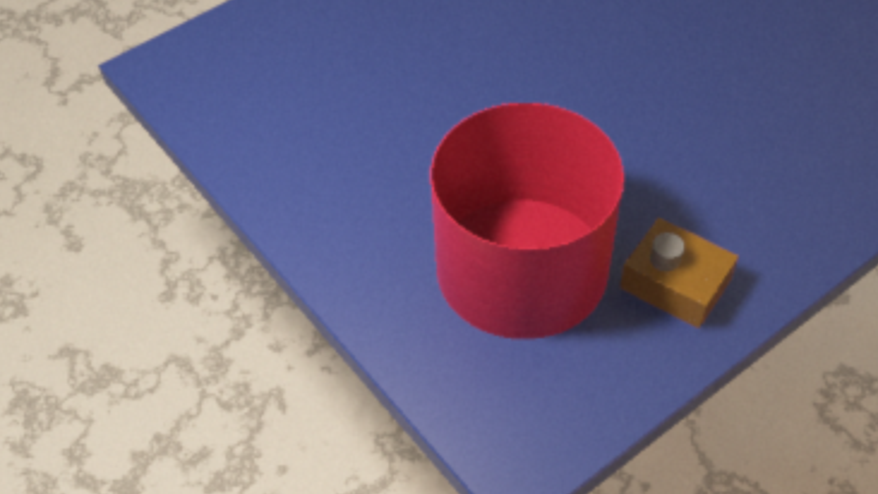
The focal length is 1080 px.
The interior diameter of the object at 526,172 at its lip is 0.15 m.
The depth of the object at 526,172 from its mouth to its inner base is 0.13 m.
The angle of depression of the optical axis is 53°.
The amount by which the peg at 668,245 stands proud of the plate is 0.02 m.
